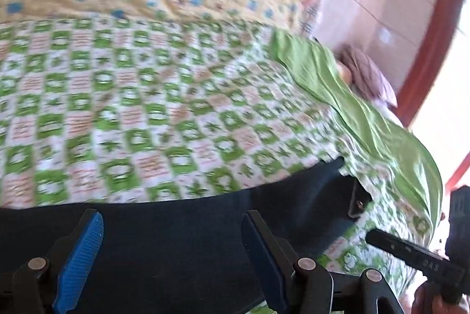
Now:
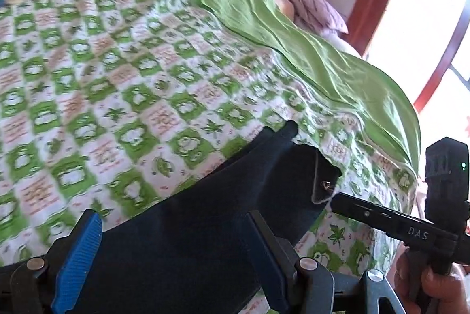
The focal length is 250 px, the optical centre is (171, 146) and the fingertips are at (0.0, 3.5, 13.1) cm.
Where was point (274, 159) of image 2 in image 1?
[324, 180]
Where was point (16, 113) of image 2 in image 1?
[133, 105]
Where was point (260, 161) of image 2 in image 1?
[315, 178]
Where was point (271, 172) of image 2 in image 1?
[322, 189]
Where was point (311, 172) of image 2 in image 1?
[349, 193]
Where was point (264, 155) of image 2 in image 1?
[318, 175]
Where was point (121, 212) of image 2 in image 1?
[214, 193]
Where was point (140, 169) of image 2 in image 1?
[230, 168]
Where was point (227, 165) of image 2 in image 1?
[290, 178]
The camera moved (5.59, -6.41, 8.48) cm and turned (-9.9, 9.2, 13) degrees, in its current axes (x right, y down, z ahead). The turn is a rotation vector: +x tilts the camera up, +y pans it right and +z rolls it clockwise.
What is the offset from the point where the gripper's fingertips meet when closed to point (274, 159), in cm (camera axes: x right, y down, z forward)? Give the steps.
Same point in image 1: (324, 180)
Lens distortion: large, but it has little effect on this depth
With the camera's turn undone = (324, 180) rotated by (9.9, -9.2, -13) degrees = (273, 108)
Shift in y = 108 − 159 = -51 px
Pixels from centre = 108 − 146 = -38 px
Depth = (focal length × move down − pixels from centre × move ahead) ÷ shift = (250 × (-6.41) − (-38) × 8.48) ÷ (-51) = (-1602.5 − (-322.24)) ÷ (-51) = -1280.26 ÷ (-51) = 25.1 cm
Right of the camera ≈ 11.0 cm
Down from the camera ≈ 1.4 cm
Offset = (right, down, depth) − fingertips = (11.0, 1.4, 25.1) − (0.0, 3.5, 13.1) = (11.0, -2.1, 12.0) cm
Between the fingers? no
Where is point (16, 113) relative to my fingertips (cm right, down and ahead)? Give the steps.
Same point in image 1: (133, 105)
Lens distortion: too large to triangulate
Estimated depth ≈ 26.5 cm
Right of the camera ≈ -19.3 cm
Down from the camera ≈ -4.1 cm
Offset = (right, down, depth) − fingertips = (-19.3, -4.1, 26.5) − (0.0, 3.5, 13.1) = (-19.3, -7.6, 13.4) cm
Between the fingers? no
